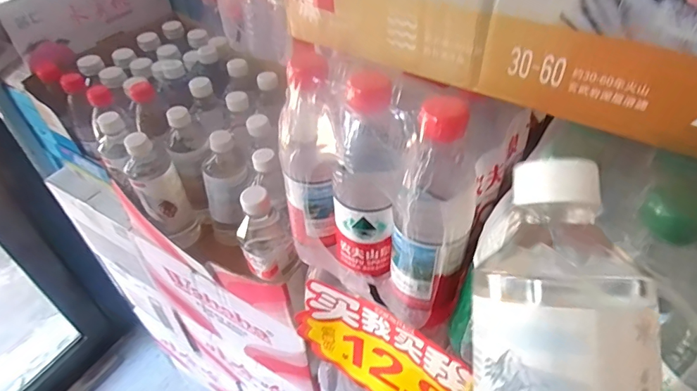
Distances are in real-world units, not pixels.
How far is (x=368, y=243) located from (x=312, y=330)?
18.0 cm

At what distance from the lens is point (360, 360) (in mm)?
519

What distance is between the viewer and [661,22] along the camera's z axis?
218 mm

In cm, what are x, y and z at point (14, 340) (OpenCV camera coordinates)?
(-116.9, 50.6, 153.8)

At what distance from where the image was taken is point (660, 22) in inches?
8.60

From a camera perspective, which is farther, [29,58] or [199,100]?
[29,58]

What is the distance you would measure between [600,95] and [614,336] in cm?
17.0

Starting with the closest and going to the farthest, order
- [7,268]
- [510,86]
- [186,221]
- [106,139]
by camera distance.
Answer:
[510,86], [106,139], [186,221], [7,268]

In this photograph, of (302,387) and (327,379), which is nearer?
(327,379)

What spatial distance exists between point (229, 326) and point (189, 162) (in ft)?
0.964

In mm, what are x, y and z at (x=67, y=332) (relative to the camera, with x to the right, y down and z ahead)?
(-931, 456, 1455)

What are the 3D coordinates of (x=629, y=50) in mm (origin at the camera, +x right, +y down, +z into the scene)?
(149, -77, 234)

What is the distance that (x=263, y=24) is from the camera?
0.690 metres

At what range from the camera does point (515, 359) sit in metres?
0.147

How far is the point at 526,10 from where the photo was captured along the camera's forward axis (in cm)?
25.1

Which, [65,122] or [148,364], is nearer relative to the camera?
[65,122]

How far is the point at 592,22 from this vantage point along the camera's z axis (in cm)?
23.5

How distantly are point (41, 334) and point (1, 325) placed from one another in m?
0.176

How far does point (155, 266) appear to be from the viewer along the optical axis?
78.2 cm

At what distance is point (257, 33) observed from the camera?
703 mm

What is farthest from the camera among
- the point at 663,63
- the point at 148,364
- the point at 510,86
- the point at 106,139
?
the point at 148,364

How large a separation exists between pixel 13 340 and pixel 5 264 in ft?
1.025

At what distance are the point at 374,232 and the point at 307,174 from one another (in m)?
0.076
